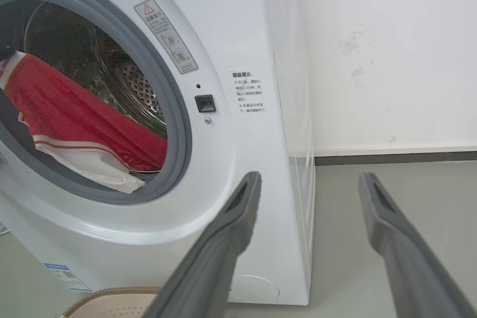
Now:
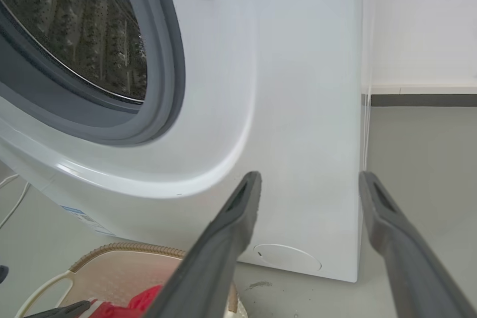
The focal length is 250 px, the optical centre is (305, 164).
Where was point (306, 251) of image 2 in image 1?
[268, 278]
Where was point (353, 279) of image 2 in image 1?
[306, 302]
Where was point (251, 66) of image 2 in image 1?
[233, 154]
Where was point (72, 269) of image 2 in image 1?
[65, 314]
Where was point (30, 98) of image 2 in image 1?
[59, 171]
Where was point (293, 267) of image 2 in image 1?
[259, 297]
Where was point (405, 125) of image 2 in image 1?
[344, 180]
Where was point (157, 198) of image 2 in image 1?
[151, 244]
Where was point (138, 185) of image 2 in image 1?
[134, 235]
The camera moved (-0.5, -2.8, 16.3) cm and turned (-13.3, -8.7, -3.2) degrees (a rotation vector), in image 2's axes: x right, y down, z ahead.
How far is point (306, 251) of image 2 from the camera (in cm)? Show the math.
Same point in image 1: (268, 278)
Lens distortion: small
Without the rotation = (268, 278) rotated by (13.3, 8.7, 3.2) degrees = (303, 212)
Parallax in y = 212 - 251 = -39 px
Pixels from centre = 212 - 164 = 48 px
Depth = (focal length * move down - pixels from centre * move ahead) / parallax = (250 * (-2.8) - 48 * 16.3) / (-39) = (-700 - 782.4) / (-39) = -1482.4 / (-39) = 38.0 cm
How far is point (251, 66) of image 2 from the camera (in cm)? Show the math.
Same point in image 1: (233, 154)
Lens distortion: small
Without the rotation = (233, 154) rotated by (13.3, 8.7, 3.2) degrees = (273, 92)
Parallax in y = 92 - 66 = 26 px
Pixels from centre = 92 - 164 = -72 px
Depth = (focal length * move down - pixels from centre * move ahead) / parallax = (250 * (-2.8) - (-72) * 16.3) / 26 = (-700 - (-1173.6)) / 26 = 473.6 / 26 = 18.2 cm
